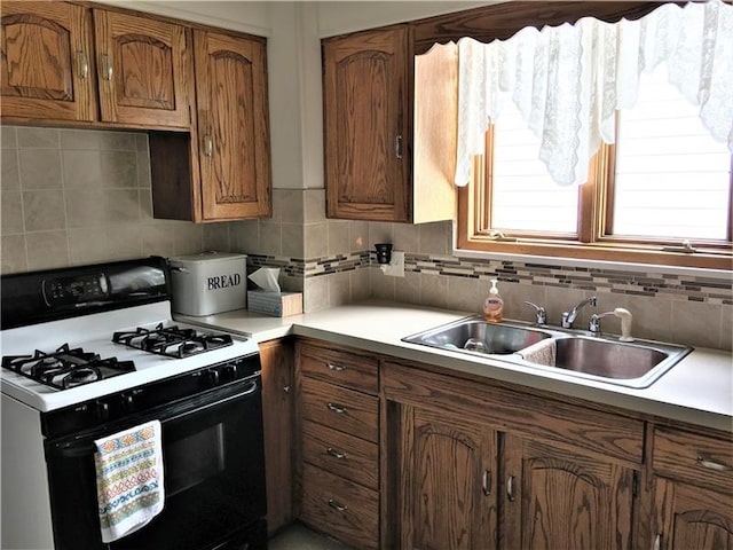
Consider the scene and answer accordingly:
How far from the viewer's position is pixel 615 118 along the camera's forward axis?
2.25 metres

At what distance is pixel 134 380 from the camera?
1957 millimetres

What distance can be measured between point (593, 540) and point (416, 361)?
756 mm

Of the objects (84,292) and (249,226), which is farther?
(249,226)

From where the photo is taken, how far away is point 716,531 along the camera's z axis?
1606 mm

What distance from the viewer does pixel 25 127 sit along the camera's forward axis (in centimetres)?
228

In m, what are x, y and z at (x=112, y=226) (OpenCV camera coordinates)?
(-1.04, -0.20, 2.58)

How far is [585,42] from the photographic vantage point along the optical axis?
218cm

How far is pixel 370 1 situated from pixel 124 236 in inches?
54.2

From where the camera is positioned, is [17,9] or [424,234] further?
[424,234]

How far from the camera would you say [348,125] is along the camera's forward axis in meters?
2.59

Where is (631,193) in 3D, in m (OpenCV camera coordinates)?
(0.97, -0.30, 2.31)

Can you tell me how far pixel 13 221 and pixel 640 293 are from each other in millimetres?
2266

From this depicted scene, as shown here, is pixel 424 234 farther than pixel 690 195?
Yes

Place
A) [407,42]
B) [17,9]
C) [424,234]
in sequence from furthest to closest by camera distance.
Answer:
1. [424,234]
2. [407,42]
3. [17,9]

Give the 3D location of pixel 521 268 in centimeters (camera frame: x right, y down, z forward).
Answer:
(62, -3, 252)

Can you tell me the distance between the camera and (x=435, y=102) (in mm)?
2490

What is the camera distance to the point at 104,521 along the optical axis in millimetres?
1861

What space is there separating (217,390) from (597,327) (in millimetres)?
1383

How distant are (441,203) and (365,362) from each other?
75cm

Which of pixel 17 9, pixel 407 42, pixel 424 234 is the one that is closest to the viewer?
pixel 17 9

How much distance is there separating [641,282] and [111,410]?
71.8 inches

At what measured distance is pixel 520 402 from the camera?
192 cm
